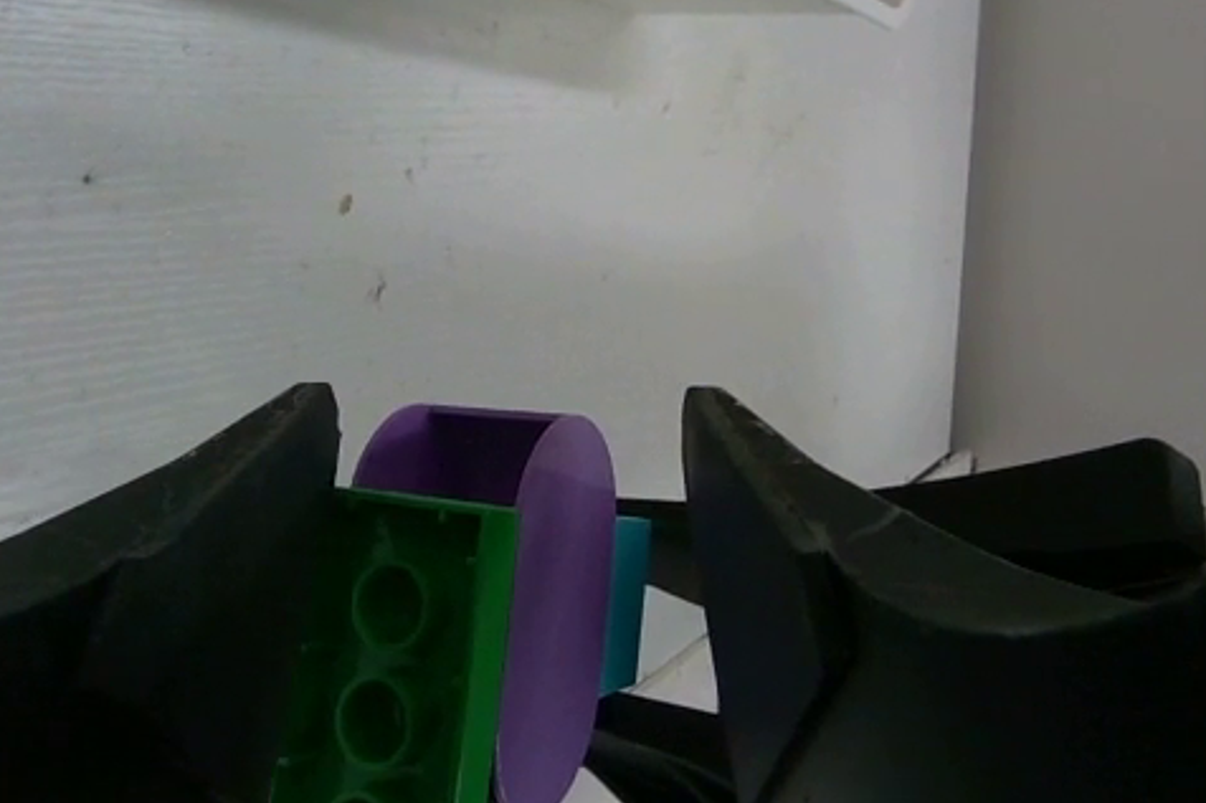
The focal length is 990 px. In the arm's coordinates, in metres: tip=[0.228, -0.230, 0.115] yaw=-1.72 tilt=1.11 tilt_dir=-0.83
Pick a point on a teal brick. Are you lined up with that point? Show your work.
Teal brick: pixel (624, 596)
Going straight down, the gripper lands at: (133, 332)
Gap right in the picture ≈ 0.031 m
Gap up in the picture ≈ -0.042 m
Picture right, in the arm's axes = (cos(yaw), sin(yaw)) = (cos(-1.72), sin(-1.72)) = (-0.149, -0.989)
Picture up, in the arm's axes = (-sin(yaw), cos(yaw)) = (0.989, -0.149)
Move = gap right × picture right + gap up × picture up = 0.031 × (-0.149, -0.989) + (-0.042) × (0.989, -0.149) = (-0.046, -0.024) m
New position = tip + move = (0.228, -0.230) + (-0.046, -0.024) = (0.182, -0.254) m
Distance to move = √((-0.046)² + (-0.024)²) = 0.052 m
Lined up (within 0.02 m)? 0.052 ≥ 0.02, so no
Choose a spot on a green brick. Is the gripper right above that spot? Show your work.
Green brick: pixel (378, 685)
Going straight down, the gripper lands at: (133, 332)
Gap right in the picture ≈ -0.027 m (measured parallel to the ground, though from here the point appears right of the landing spot)
Gap up in the picture ≈ -0.034 m
Picture right, in the arm's axes = (cos(yaw), sin(yaw)) = (cos(-1.72), sin(-1.72)) = (-0.149, -0.989)
Picture up, in the arm's axes = (-sin(yaw), cos(yaw)) = (0.989, -0.149)
Move = gap right × picture right + gap up × picture up = -0.027 × (-0.149, -0.989) + (-0.034) × (0.989, -0.149) = (-0.030, 0.032) m
New position = tip + move = (0.228, -0.230) + (-0.030, 0.032) = (0.198, -0.198) m
Distance to move = √((-0.030)² + 0.032²) = 0.044 m
Lined up (within 0.02 m)? 0.044 ≥ 0.02, so no
